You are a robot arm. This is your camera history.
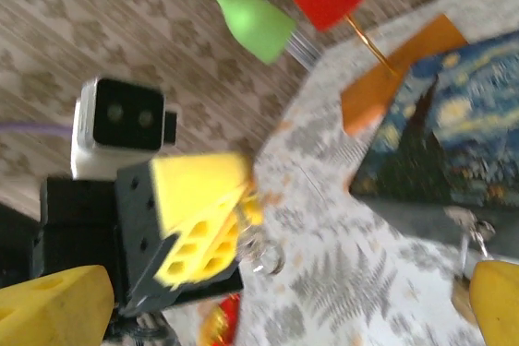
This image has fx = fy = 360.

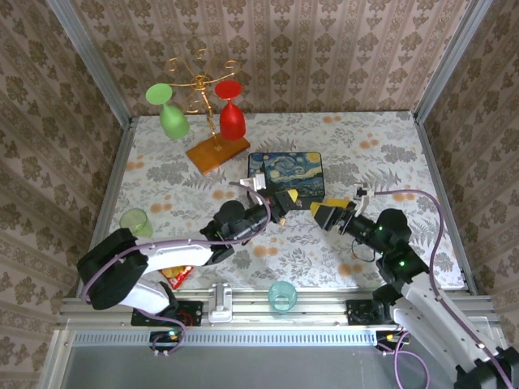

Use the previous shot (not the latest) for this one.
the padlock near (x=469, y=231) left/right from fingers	Right: 0.131 m
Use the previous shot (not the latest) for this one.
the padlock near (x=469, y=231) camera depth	0.257 m
